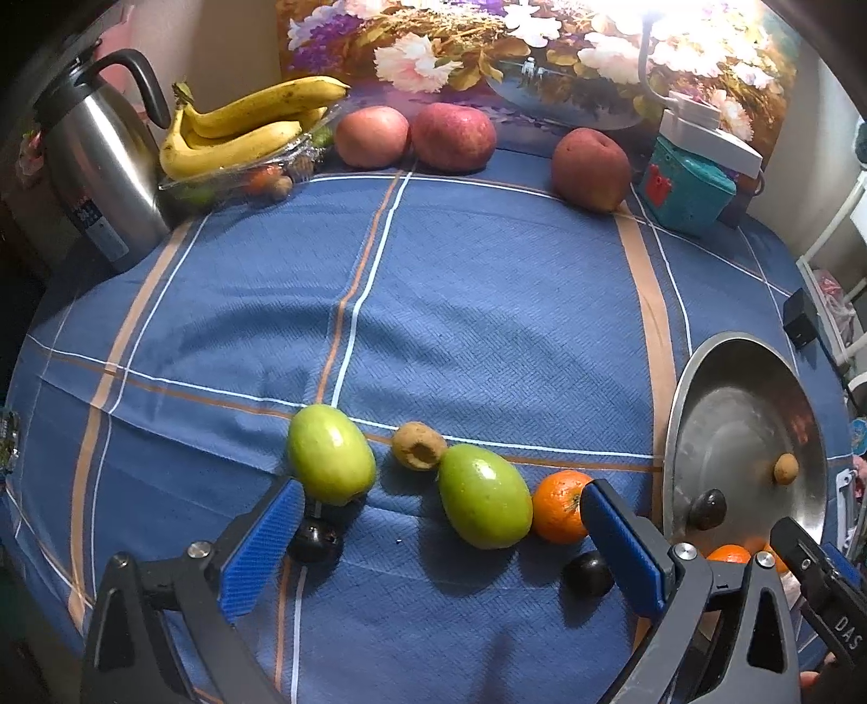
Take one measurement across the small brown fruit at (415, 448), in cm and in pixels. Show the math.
Physical size ≈ 2.1 cm
Opposite edges: (406, 466), (428, 427)
Size in pixels = √((428 - 406)² + (466 - 427)²) = 45 px
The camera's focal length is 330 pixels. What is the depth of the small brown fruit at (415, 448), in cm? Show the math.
Distance = focal length × physical size / size in pixels = 330 × 2.1 / 45 = 15.4 cm
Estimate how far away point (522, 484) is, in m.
0.137
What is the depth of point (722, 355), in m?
0.169
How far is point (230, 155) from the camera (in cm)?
19.6
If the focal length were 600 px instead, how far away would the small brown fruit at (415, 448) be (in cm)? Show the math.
Distance = focal length × physical size / size in pixels = 600 × 2.1 / 45 = 28.0 cm
